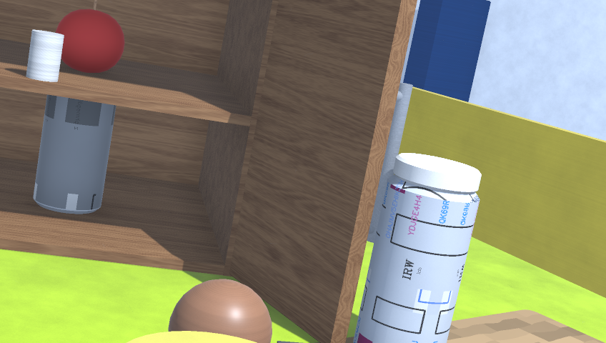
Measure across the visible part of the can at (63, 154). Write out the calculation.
True size ~ 6.4 cm
Opposite edges: (39, 151), (107, 161)
Size in the image = sqrt((107 - 39)**2 + (161 - 151)**2) = 69 px
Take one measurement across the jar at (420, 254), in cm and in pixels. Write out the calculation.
True size ~ 6.6 cm
Opposite edges: (374, 245), (464, 264)
Size in the image = sqrt((464 - 374)**2 + (264 - 245)**2) = 92 px
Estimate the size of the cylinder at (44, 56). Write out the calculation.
True size ~ 4.1 cm
Opposite edges: (41, 80), (48, 31)
Size in the image = sqrt((48 - 41)**2 + (80 - 31)**2) = 49 px
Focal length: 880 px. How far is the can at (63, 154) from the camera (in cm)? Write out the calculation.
Depth = focal length * true size / size in the image = 880 * 6.4 / 69 = 81.6 cm
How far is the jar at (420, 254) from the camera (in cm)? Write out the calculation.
Depth = focal length * true size / size in the image = 880 * 6.6 / 92 = 63.1 cm
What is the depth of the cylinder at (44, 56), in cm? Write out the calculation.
Depth = focal length * true size / size in the image = 880 * 4.1 / 49 = 73.6 cm
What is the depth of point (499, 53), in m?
3.234
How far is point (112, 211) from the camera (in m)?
0.888
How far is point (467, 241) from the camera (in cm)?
63.6
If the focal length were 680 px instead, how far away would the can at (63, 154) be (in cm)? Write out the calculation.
Depth = focal length * true size / size in the image = 680 * 6.4 / 69 = 63.1 cm
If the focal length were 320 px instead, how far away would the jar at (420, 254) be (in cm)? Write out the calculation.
Depth = focal length * true size / size in the image = 320 * 6.6 / 92 = 23.0 cm
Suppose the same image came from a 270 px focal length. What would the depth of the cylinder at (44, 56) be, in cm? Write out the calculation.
Depth = focal length * true size / size in the image = 270 * 4.1 / 49 = 22.6 cm
